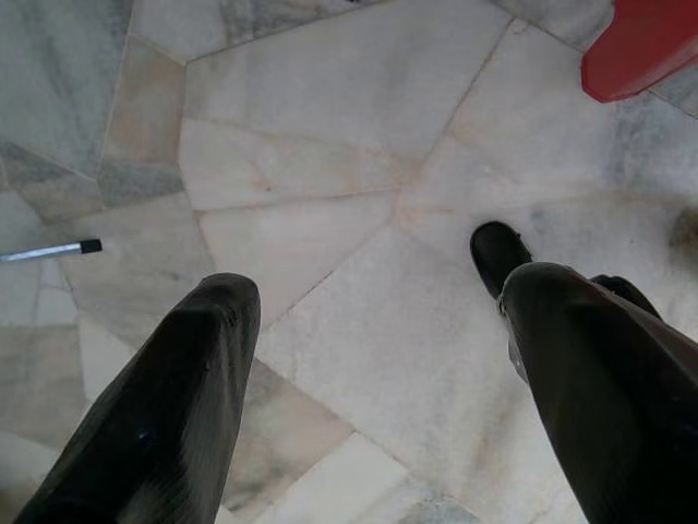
Seen from the camera, the spot at (x=613, y=80) lies at a depth of 51 centimeters.
Of the spot at (x=320, y=237) and the spot at (x=111, y=326), the one sitting further away is the spot at (x=111, y=326).
Of the spot at (x=532, y=373) and the spot at (x=80, y=325), the one nearer the lens is the spot at (x=532, y=373).
